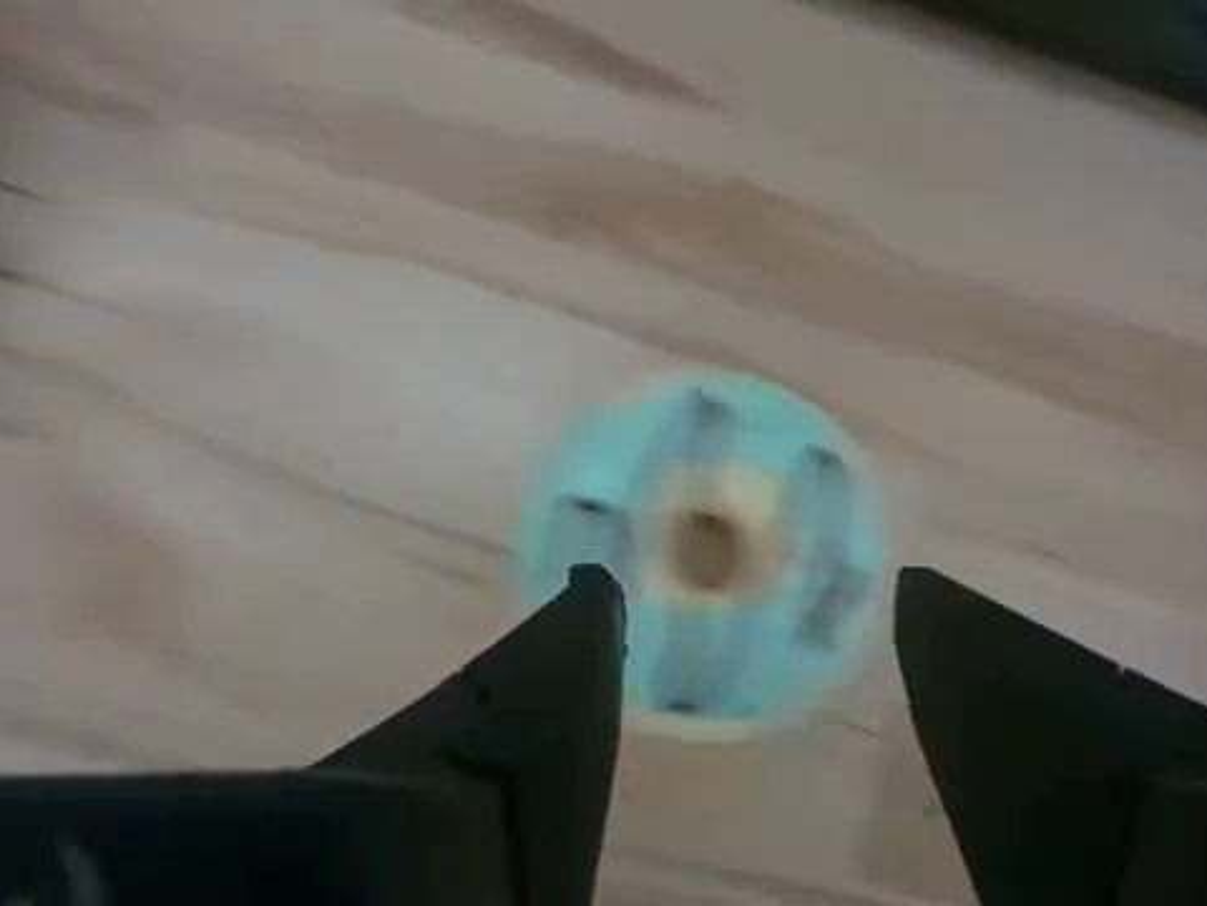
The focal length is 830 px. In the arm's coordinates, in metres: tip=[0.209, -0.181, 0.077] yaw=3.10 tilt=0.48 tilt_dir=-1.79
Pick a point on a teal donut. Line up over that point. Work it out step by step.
Teal donut: at (702, 547)
Going straight down, the gripper lands at: (707, 583)
Offset right in the image: about -0.001 m
Offset up in the image: about 0.007 m
Image right, in the arm's axes = (cos(yaw), sin(yaw)) = (cos(3.10), sin(3.10)) = (-0.999, 0.042)
Image up, in the arm's axes = (-sin(yaw), cos(yaw)) = (-0.042, -0.999)
Move = offset right * image right + offset up * image up = -0.001 * (-0.999, 0.042) + 0.007 * (-0.042, -0.999) = (0.001, -0.007) m
Target = tip + move = (0.209, -0.181) + (0.001, -0.007) = (0.210, -0.188) m
Length of the move = sqrt(0.001^2 + (-0.007)^2) = 0.007 m
Lined up before the move (within 0.02 m)? 0.007 < 0.02, so yes
